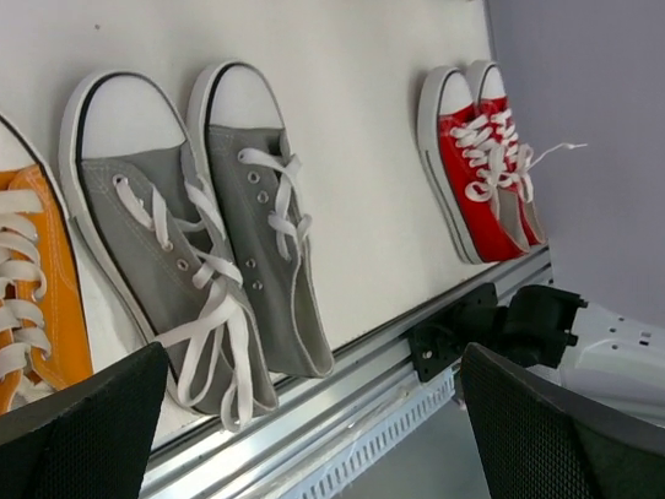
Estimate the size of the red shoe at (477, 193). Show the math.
Physical span ≈ 24.6 cm
Edges: (429, 73), (504, 260)
Span in the image = √((504 − 429)² + (260 − 73)²) = 201 px
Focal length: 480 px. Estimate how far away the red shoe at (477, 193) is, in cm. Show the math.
Distance from the camera = focal length × physical span / span in the image = 480 × 24.6 / 201 = 58.7 cm
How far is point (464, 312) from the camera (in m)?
0.61
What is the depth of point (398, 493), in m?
0.55
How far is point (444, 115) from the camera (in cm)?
55.0
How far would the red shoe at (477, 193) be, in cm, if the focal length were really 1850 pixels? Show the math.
Distance from the camera = focal length × physical span / span in the image = 1850 × 24.6 / 201 = 226.4 cm
